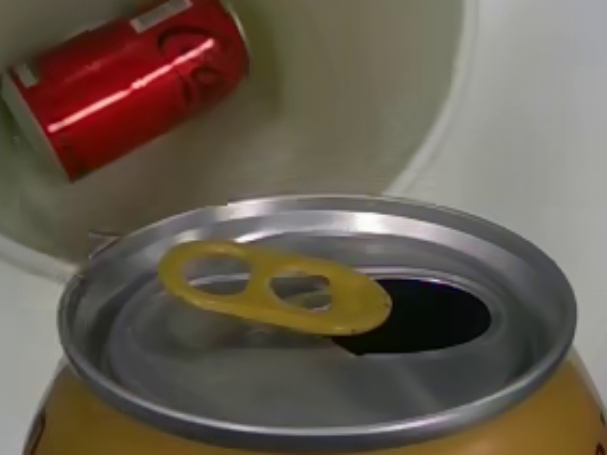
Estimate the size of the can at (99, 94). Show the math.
Actual size ≈ 12.4 cm
Edge pixels: (22, 133), (240, 24)
Size in the image = sqrt((240 - 22)^2 + (133 - 24)^2) = 244 px
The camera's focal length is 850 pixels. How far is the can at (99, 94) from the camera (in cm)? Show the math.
Distance from the camera = focal length * actual size / size in the image = 850 * 12.4 / 244 = 43.2 cm
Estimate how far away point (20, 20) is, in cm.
41.4
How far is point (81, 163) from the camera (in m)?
0.432
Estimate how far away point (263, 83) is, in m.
0.481
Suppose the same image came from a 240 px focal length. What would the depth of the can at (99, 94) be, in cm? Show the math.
Distance from the camera = focal length * actual size / size in the image = 240 * 12.4 / 244 = 12.2 cm
